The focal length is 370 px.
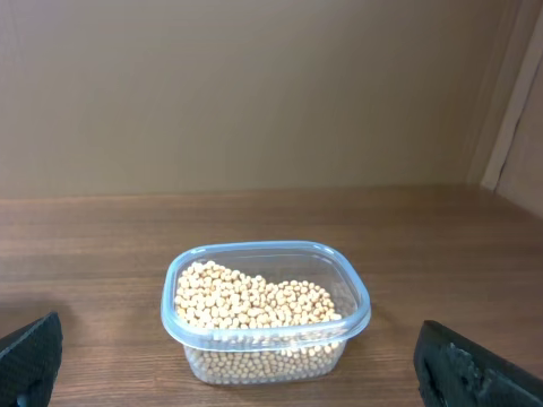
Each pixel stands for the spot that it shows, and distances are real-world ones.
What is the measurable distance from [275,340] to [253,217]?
0.314 meters

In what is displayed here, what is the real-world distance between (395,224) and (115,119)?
45.3 cm

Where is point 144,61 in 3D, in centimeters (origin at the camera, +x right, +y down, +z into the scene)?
(-18.7, -20.8, 52.2)

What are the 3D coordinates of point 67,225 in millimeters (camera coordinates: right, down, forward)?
(-293, 32, 501)

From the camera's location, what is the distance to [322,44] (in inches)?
22.16

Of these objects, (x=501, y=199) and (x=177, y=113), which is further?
(x=501, y=199)

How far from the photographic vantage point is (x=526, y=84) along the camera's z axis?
63.5 centimetres

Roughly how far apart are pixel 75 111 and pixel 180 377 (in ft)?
1.417

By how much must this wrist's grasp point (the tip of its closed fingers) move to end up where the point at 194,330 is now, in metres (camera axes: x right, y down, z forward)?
(-0.045, 0.052, 0.152)

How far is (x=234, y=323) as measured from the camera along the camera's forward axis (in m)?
0.271

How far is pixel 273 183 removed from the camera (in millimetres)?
651

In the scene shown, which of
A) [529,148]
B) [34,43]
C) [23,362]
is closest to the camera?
[23,362]

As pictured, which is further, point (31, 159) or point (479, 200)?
point (479, 200)

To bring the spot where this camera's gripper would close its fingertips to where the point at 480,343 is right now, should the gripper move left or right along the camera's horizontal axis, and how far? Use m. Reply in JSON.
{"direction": "right", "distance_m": 0.200}

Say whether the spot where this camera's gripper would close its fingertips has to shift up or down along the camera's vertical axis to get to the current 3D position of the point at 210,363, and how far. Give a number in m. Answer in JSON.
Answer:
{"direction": "down", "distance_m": 0.083}

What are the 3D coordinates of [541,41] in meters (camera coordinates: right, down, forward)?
(0.421, -0.254, 0.609)

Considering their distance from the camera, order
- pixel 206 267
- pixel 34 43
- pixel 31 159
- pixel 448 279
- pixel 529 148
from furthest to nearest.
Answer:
pixel 529 148
pixel 31 159
pixel 34 43
pixel 448 279
pixel 206 267

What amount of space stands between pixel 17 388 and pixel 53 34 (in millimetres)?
554

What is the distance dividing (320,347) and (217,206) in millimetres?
349

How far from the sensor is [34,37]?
479 millimetres

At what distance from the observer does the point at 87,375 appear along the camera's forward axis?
0.946ft

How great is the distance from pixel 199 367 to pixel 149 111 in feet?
1.348

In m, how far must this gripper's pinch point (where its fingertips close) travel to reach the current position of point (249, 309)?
0.208

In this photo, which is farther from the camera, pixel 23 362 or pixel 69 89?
pixel 69 89

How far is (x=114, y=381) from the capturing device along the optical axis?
285mm

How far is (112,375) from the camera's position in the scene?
0.290 m

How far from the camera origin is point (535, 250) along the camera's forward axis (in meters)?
0.513
